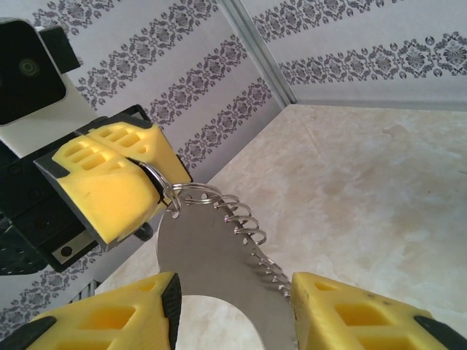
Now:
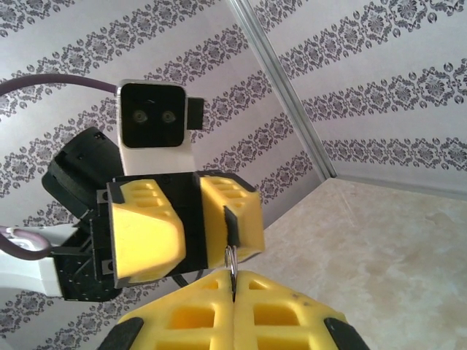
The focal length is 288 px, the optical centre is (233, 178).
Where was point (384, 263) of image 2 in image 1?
[341, 182]
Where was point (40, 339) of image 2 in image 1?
[4, 302]
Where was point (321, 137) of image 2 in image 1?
[277, 59]
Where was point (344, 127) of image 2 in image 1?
[300, 44]
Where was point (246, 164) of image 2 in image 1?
[198, 97]
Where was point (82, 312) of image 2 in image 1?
[44, 271]
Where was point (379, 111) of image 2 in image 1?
[334, 18]
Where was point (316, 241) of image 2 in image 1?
[275, 170]
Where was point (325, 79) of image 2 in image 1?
out of view
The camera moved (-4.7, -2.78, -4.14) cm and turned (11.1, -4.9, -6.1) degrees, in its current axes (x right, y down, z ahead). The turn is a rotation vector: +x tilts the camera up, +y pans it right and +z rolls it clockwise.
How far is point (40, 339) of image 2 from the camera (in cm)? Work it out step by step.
In image 1: (4, 302)
Lens distortion: small
Corrected for the turn = (4, 302) rotated by (-11.1, 4.9, 6.1) degrees = (7, 338)
Parallax in x = 7 - 40 = -33 px
Pixels from centre = 7 - 233 = -226 px
Depth = (focal length · move right - pixels from centre · move ahead) / parallax = (288 · (-4.7) - (-226) · (-4.14)) / (-33) = (-1353.6 - 935.64) / (-33) = -2289.24 / (-33) = 69.4 cm
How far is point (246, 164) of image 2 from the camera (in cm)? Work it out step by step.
In image 1: (198, 97)
Lens distortion: small
Corrected for the turn = (198, 97) rotated by (-11.1, 4.9, 6.1) degrees = (229, 153)
Parallax in x = 229 - 246 = -17 px
Pixels from centre = 229 - 233 = -4 px
Depth = (focal length · move right - pixels from centre · move ahead) / parallax = (288 · (-4.7) - (-4) · (-4.14)) / (-17) = (-1353.6 - 16.56) / (-17) = -1370.16 / (-17) = 80.6 cm
